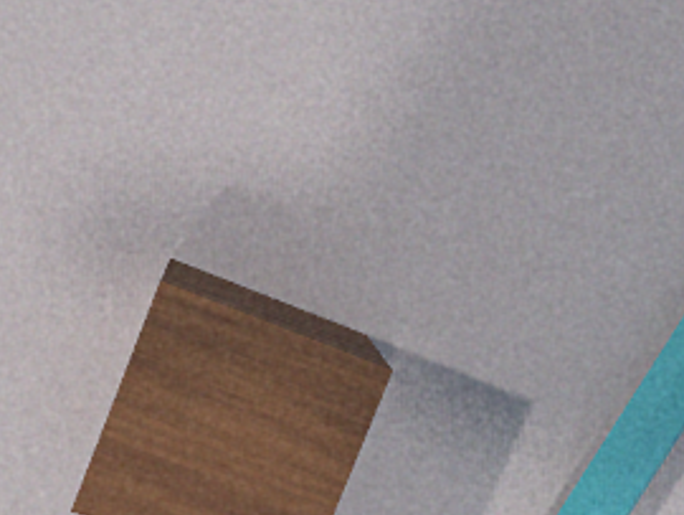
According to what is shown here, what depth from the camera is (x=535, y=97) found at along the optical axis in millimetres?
190

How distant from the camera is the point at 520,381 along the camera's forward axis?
0.193 metres

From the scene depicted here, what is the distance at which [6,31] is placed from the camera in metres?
0.182

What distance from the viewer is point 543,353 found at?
7.61 inches

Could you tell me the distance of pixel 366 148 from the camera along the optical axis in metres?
0.188

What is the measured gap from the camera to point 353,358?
0.159m

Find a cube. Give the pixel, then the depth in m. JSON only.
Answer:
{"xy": [234, 427], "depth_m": 0.159}
